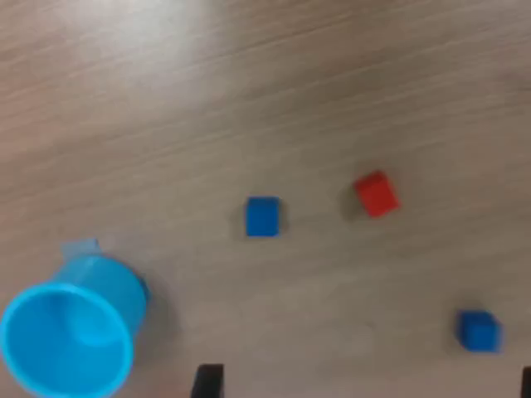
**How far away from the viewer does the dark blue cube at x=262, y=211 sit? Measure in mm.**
around 393 mm

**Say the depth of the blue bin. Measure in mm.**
around 447 mm

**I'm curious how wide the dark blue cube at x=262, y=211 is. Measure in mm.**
around 26 mm

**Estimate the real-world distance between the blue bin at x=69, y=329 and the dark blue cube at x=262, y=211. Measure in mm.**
around 205 mm

